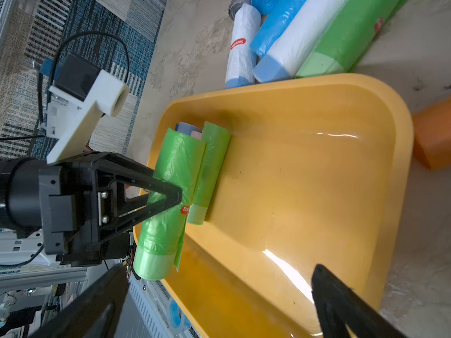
> To come at the blue roll at (279, 19) from its side facing the gripper, should you approach it from its right or left, in the camera's view?
left
> With pixel x growing to the right, is the blue roll at (279, 19)'s x-coordinate smaller or larger than the gripper's in the camera image?
larger
